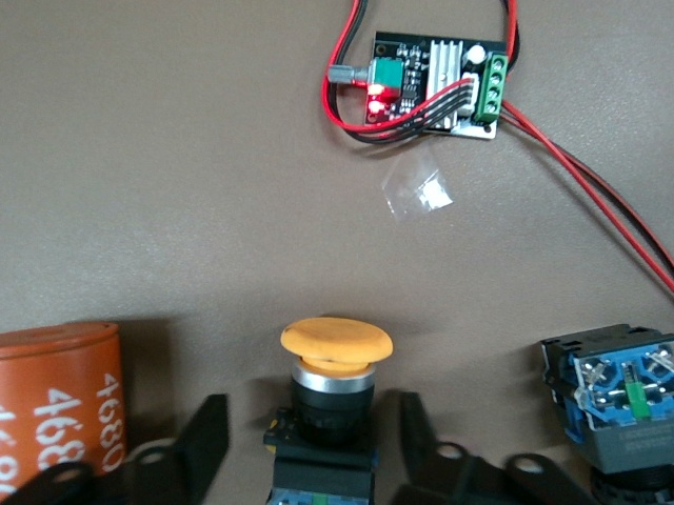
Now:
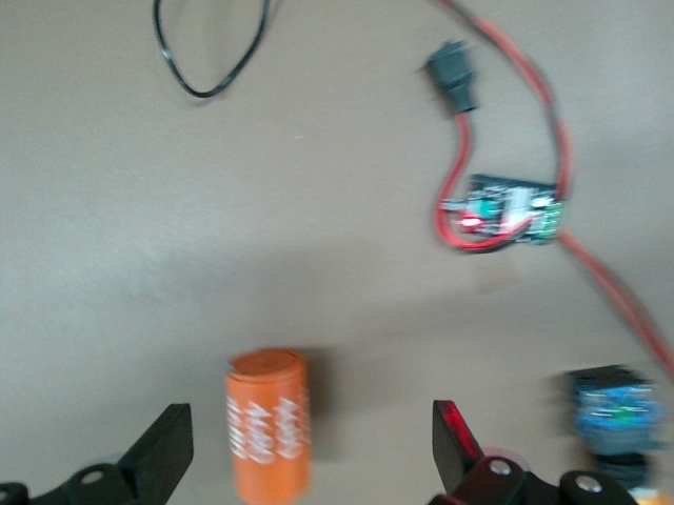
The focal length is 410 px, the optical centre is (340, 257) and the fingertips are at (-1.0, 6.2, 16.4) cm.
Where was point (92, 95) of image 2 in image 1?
out of view
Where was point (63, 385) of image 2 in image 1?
out of view
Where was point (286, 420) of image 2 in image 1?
[50, 425]
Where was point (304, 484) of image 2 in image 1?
out of view
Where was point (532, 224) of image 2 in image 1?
[467, 96]
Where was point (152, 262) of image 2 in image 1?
out of view
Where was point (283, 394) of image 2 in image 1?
[54, 380]
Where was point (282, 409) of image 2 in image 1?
[46, 408]
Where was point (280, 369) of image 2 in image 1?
[63, 340]
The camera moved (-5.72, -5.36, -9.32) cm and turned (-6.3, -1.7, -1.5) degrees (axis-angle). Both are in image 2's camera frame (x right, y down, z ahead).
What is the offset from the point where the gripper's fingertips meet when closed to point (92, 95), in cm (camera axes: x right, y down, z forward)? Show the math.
In image 1: out of view, so can't triangulate
Depth by eye ≈ 25.4 cm
Right of the camera ≈ -15.6 cm
Down from the camera ≈ -10.2 cm
Offset = (right, down, depth) - fingertips = (-15.6, -10.2, 25.4) - (-1.0, 6.2, 16.4) = (-14.6, -16.4, 9.0) cm
Is that point where the fingertips would close? no
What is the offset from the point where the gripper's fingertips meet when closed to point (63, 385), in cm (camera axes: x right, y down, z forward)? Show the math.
In image 1: out of view, so can't triangulate
Depth by eye ≈ 28.1 cm
Right of the camera ≈ -19.2 cm
Down from the camera ≈ 8.9 cm
Offset = (right, down, depth) - fingertips = (-19.2, 8.9, 28.1) - (-1.0, 6.2, 16.4) = (-18.2, 2.7, 11.7) cm
Is that point where the fingertips would close? no
